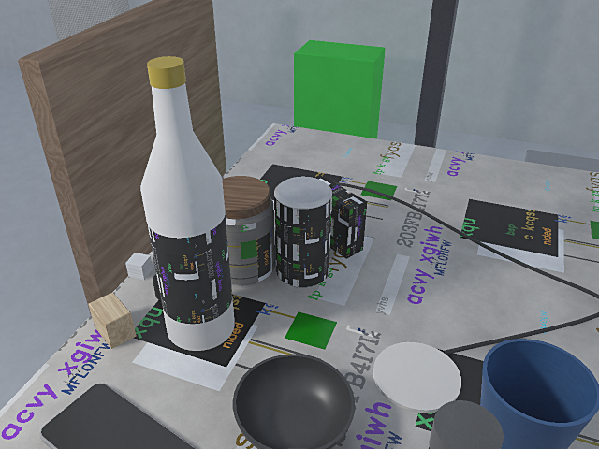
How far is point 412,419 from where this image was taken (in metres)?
0.533

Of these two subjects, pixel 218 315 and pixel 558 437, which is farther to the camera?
pixel 218 315

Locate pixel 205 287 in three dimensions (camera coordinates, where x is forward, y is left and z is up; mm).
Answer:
(554, 93, -63)

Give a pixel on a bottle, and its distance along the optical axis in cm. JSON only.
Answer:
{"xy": [185, 219], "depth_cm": 50.3}

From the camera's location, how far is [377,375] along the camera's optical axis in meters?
0.570

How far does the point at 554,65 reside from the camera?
8.459 feet

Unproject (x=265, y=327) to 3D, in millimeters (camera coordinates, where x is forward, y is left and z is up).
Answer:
(628, 38, -115)

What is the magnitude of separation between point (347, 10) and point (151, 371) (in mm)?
2511

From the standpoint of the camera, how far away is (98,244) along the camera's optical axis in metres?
1.507

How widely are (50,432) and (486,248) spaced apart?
55.3cm

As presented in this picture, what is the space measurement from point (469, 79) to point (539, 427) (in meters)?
2.542

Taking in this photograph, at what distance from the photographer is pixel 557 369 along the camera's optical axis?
1.588 ft

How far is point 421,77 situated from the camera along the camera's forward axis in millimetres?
2807

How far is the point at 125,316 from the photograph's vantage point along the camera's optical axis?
1.942ft

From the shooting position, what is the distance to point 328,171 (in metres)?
0.917

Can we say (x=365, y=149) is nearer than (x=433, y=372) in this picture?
No

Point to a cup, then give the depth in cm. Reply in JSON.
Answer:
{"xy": [538, 394], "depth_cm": 50.3}

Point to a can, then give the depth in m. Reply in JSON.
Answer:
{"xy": [302, 231], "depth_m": 0.630}

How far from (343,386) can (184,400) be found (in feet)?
0.511

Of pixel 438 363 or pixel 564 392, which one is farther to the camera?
pixel 438 363
